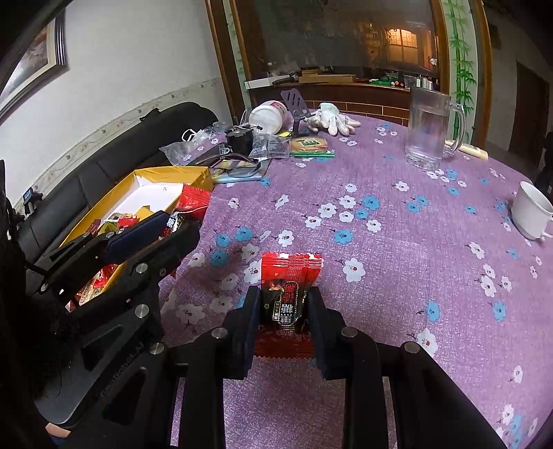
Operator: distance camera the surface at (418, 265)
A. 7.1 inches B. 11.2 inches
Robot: A.
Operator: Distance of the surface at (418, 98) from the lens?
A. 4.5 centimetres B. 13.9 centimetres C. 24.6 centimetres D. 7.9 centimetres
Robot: C.
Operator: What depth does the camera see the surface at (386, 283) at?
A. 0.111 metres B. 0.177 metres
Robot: B.
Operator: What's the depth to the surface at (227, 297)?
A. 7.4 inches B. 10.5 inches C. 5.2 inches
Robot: A.
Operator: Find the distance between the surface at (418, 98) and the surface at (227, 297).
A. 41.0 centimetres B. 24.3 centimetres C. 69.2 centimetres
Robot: A.
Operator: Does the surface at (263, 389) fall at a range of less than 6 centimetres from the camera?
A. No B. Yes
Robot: A.
